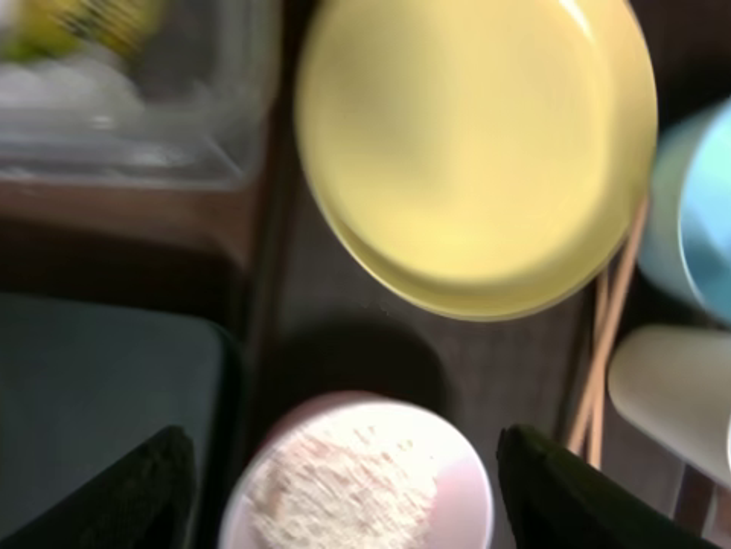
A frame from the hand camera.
Q: Who's farther from the camera here, the white-pinkish bowl at pixel column 355, row 476 or pixel column 66, row 282? Use a full sentence.
A: Of the white-pinkish bowl at pixel column 355, row 476 and pixel column 66, row 282, the one sitting further away is the white-pinkish bowl at pixel column 355, row 476.
Q: Depth of pixel column 588, row 199 from the viewer? Use a full sentence.
A: Pixel column 588, row 199 has a depth from the camera of 10.7 inches.
Q: Estimate how far from the lens pixel column 453, row 104 is. Use a full sentence.
A: Pixel column 453, row 104 appears at a camera distance of 9.8 inches.
Q: Measure the straight-line distance from the white-pinkish bowl at pixel column 355, row 476 to pixel column 453, row 104. Use a full sentence.
A: The actual distance between the white-pinkish bowl at pixel column 355, row 476 and pixel column 453, row 104 is close to 7.5 inches.
Q: Find the depth of pixel column 3, row 179. Use a full sentence.
A: Relative to the camera, pixel column 3, row 179 sits at a depth of 7.8 inches.
Q: Check which of pixel column 602, row 278 and pixel column 238, row 243 is farther from the camera. Use a full sentence.
A: Checking pixel column 602, row 278 against pixel column 238, row 243, the farther from the camera turns out to be pixel column 602, row 278.
Q: what depth is pixel column 119, row 455 at
Use a full sentence.
A: Measured from the camera, pixel column 119, row 455 is 8.8 inches away.
Q: Measure pixel column 119, row 455 to pixel column 588, row 199, straight line. Use a full sentence.
A: The straight-line distance between pixel column 119, row 455 and pixel column 588, row 199 is 10.6 inches.
